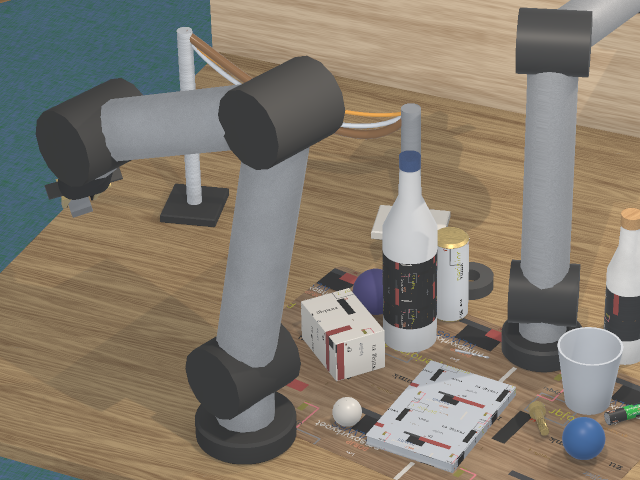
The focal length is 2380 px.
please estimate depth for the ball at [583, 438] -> approx. 3.11 m
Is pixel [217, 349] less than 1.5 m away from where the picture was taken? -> no
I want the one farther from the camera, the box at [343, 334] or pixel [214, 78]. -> pixel [214, 78]
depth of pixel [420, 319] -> approx. 3.32 m
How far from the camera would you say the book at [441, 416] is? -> approx. 3.20 m
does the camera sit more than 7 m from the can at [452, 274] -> no
